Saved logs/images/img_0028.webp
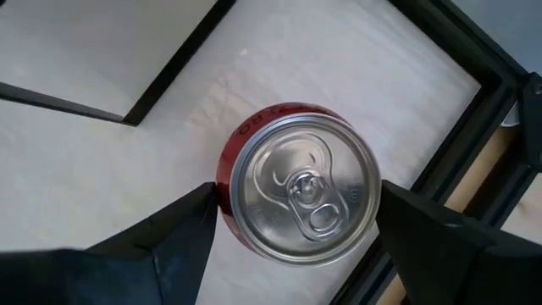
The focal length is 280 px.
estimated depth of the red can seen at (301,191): 9.6 centimeters
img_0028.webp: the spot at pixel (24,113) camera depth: 19.5 centimeters
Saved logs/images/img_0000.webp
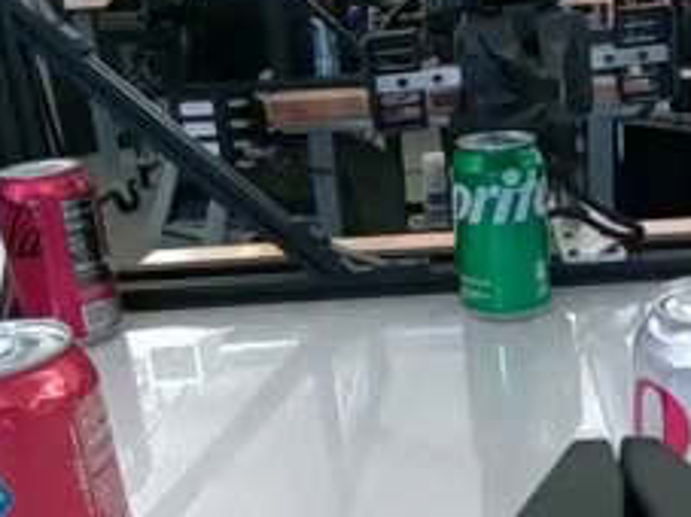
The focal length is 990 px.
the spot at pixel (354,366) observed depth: 64.1 centimeters
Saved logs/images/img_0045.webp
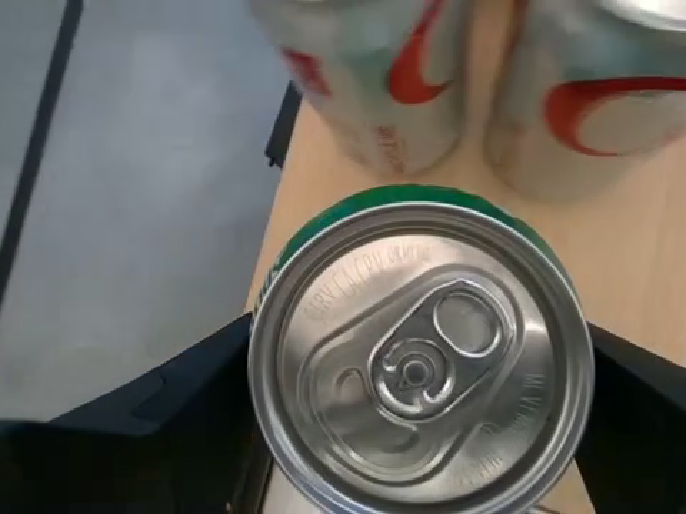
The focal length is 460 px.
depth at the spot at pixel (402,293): 8.1 centimeters
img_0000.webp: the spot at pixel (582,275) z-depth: 75.2 centimeters
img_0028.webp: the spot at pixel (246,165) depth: 9.4 centimeters
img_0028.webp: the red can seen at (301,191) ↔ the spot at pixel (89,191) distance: 18.1 centimeters
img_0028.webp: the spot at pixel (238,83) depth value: 21.2 centimeters
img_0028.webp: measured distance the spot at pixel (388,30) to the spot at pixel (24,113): 28.5 centimeters
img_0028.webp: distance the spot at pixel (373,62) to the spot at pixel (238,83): 11.2 centimeters
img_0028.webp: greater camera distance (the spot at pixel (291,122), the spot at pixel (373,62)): the spot at pixel (373,62)
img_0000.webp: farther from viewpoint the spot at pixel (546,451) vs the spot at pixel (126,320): the spot at pixel (126,320)
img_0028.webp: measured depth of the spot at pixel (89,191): 20.3 centimeters
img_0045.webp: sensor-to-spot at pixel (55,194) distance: 123.8 centimeters
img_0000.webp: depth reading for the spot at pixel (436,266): 79.5 centimeters
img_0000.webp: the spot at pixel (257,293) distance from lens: 79.4 centimeters
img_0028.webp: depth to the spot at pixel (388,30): 22.4 centimeters
